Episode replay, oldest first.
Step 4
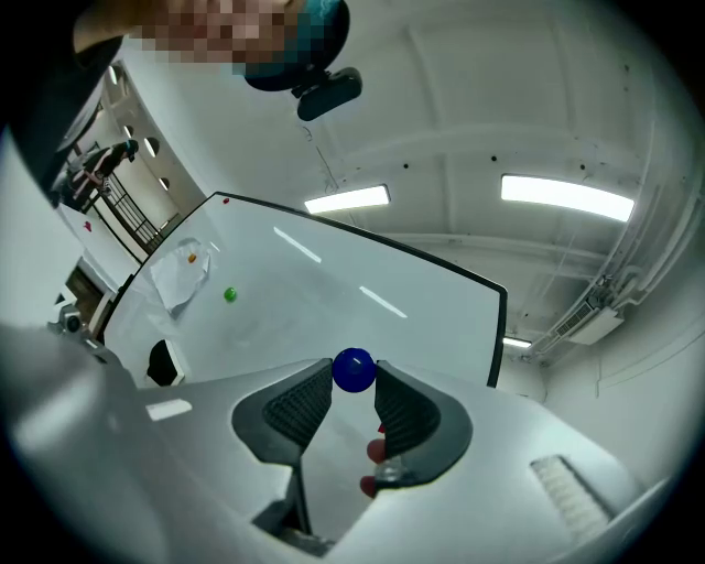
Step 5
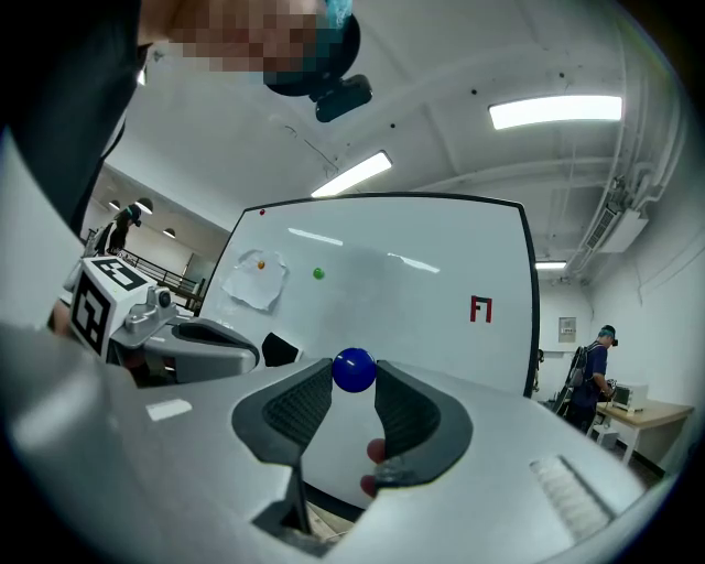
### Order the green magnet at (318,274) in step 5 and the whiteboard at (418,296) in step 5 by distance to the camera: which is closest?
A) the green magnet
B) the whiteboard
B

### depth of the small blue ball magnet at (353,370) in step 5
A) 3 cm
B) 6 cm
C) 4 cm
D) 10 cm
D

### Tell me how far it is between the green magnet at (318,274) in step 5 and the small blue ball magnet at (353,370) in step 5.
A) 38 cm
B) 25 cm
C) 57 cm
A

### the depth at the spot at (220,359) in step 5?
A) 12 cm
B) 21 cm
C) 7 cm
A

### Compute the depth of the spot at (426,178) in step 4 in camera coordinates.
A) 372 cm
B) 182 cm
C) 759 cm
B

